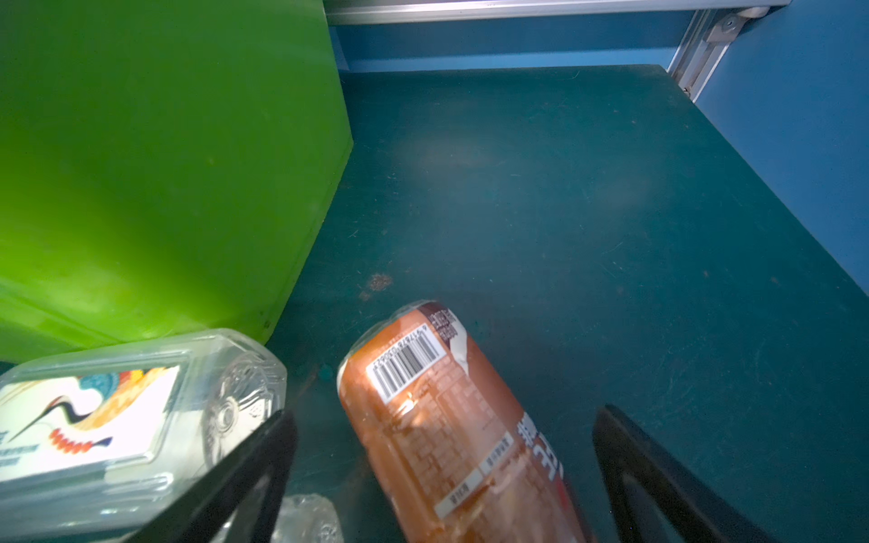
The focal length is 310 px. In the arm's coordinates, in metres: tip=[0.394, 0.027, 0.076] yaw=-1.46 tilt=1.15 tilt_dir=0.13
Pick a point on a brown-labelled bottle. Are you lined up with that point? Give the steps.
Brown-labelled bottle: pixel (437, 423)
Where the gripper would land, going straight down: (431, 427)
Error right in the picture ≈ 0.002 m
Error up in the picture ≈ 0.001 m
Picture right, in the arm's axes = (cos(yaw), sin(yaw)) = (cos(-1.46), sin(-1.46)) = (0.111, -0.994)
Picture up, in the arm's axes = (-sin(yaw), cos(yaw)) = (0.994, 0.111)
Move = error right * picture right + error up * picture up = 0.002 * (0.111, -0.994) + 0.001 * (0.994, 0.111) = (0.001, -0.002) m
New position = tip + move = (0.394, 0.027) + (0.001, -0.002) = (0.395, 0.025) m
Distance to move = sqrt(0.001^2 + (-0.002)^2) = 0.002 m
Lined up (within 0.02 m)? 0.002 < 0.02, so yes
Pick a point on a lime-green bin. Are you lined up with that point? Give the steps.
Lime-green bin: pixel (155, 165)
Where the gripper would land, going straight down: (431, 427)
Error right in the picture ≈ -0.092 m
Error up in the picture ≈ 0.066 m
Picture right, in the arm's axes = (cos(yaw), sin(yaw)) = (cos(-1.46), sin(-1.46)) = (0.111, -0.994)
Picture up, in the arm's axes = (-sin(yaw), cos(yaw)) = (0.994, 0.111)
Move = error right * picture right + error up * picture up = -0.092 * (0.111, -0.994) + 0.066 * (0.994, 0.111) = (0.055, 0.099) m
New position = tip + move = (0.394, 0.027) + (0.055, 0.099) = (0.449, 0.126) m
Distance to move = sqrt(0.055^2 + 0.099^2) = 0.113 m
Lined up (within 0.02 m)? 0.113 >= 0.02, so no
